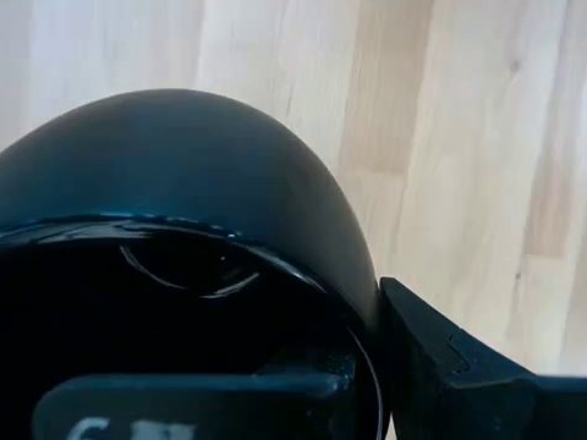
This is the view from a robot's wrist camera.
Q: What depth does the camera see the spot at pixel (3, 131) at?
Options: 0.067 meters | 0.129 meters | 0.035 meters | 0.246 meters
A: 0.246 meters
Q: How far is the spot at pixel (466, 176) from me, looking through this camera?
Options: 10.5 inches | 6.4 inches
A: 10.5 inches
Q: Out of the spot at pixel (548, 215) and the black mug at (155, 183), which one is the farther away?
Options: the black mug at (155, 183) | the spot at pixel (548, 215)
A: the spot at pixel (548, 215)
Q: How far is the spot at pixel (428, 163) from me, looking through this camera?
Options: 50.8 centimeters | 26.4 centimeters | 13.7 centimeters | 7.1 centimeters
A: 26.4 centimeters
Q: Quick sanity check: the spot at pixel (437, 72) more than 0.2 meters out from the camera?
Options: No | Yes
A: Yes
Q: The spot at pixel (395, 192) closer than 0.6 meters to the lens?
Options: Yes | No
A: Yes
